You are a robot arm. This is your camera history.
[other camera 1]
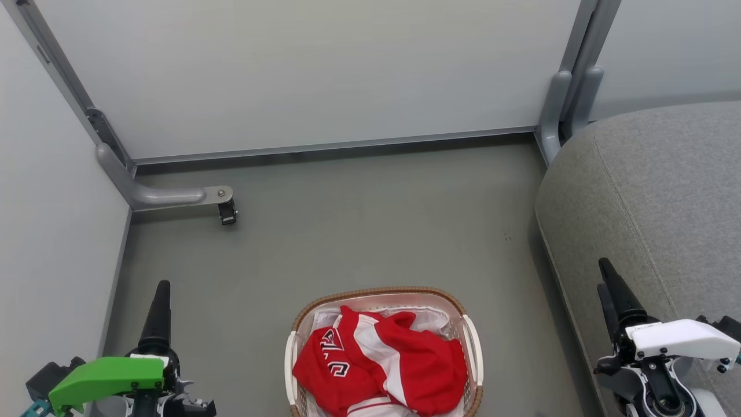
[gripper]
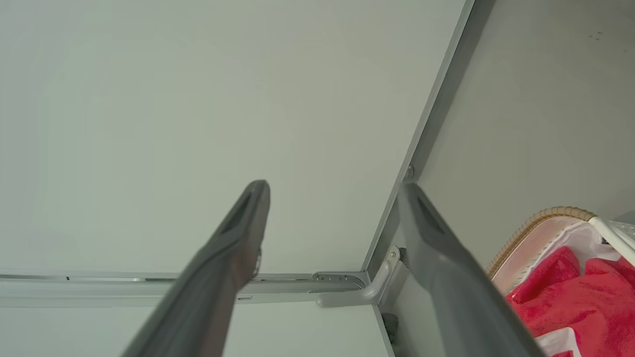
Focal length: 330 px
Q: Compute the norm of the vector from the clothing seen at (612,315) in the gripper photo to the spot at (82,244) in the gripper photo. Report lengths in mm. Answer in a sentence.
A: The direct distance between the clothing seen at (612,315) in the gripper photo and the spot at (82,244) in the gripper photo works out to 1002 millimetres.
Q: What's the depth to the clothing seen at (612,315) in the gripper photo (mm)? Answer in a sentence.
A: The distance between the lens and the clothing seen at (612,315) in the gripper photo is 284 millimetres.
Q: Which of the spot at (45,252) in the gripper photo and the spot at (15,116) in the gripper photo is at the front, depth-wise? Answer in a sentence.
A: Of the spot at (45,252) in the gripper photo and the spot at (15,116) in the gripper photo, the lower depth value goes to the spot at (15,116) in the gripper photo.
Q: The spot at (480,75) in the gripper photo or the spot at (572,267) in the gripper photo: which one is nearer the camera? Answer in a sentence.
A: Comparing the spot at (480,75) in the gripper photo and the spot at (572,267) in the gripper photo, the smaller distance from the camera belongs to the spot at (572,267) in the gripper photo.
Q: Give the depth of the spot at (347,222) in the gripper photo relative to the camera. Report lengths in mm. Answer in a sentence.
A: The estimated depth of the spot at (347,222) in the gripper photo from the camera is 927 millimetres.
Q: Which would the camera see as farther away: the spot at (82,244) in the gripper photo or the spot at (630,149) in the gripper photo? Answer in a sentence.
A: Of the spot at (82,244) in the gripper photo and the spot at (630,149) in the gripper photo, the one sitting further away is the spot at (82,244) in the gripper photo.
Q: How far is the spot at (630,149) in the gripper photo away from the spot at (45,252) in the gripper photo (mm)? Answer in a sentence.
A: The direct distance between the spot at (630,149) in the gripper photo and the spot at (45,252) in the gripper photo works out to 1185 millimetres.
